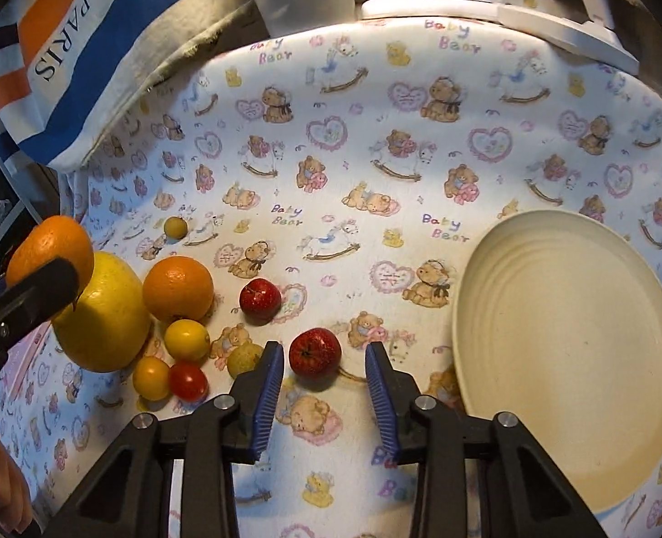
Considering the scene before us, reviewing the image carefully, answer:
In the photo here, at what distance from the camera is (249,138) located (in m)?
0.24

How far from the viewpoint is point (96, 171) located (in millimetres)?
317

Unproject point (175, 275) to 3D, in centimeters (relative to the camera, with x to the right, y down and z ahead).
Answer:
(-9.7, 0.3, 15.5)

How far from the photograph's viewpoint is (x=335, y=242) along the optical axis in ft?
0.68

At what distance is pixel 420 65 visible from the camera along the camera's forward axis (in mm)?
144

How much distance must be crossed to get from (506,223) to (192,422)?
192 millimetres

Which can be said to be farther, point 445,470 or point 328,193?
point 328,193

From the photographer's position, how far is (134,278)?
0.544ft

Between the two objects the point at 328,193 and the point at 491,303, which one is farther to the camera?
the point at 328,193

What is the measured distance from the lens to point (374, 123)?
0.19 m

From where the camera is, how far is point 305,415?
5.16 inches

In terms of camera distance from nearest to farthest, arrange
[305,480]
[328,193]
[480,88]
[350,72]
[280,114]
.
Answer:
[305,480] < [480,88] < [350,72] < [280,114] < [328,193]

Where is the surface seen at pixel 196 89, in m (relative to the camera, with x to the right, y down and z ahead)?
(-0.122, -0.166, 0.197)

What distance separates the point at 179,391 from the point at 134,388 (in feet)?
0.12

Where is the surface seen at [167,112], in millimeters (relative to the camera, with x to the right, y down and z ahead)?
(-168, -164, 221)

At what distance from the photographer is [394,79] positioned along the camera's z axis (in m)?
0.16

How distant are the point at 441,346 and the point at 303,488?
0.10 m

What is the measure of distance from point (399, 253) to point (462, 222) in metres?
0.06

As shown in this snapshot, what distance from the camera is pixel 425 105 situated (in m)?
0.17

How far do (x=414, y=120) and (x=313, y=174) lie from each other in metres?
0.10

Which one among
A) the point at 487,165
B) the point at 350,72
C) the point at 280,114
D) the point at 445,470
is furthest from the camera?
the point at 280,114

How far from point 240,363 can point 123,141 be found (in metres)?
0.34

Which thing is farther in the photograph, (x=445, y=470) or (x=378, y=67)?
(x=378, y=67)
